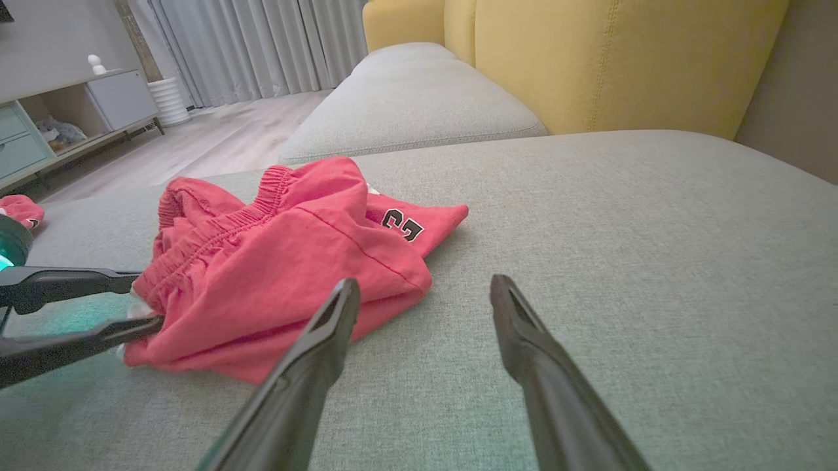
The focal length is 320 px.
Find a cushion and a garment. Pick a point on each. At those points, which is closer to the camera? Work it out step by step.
Cushion: at (656, 231), depth ≈ 23.3 cm
Garment: at (251, 260), depth ≈ 16.5 cm
Comparison: 16.5 < 23.3
Closer: garment
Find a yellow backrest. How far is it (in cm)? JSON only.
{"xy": [612, 64], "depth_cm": 49.9}
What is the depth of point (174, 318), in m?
0.177
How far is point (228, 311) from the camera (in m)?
0.160
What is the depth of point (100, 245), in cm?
30.7
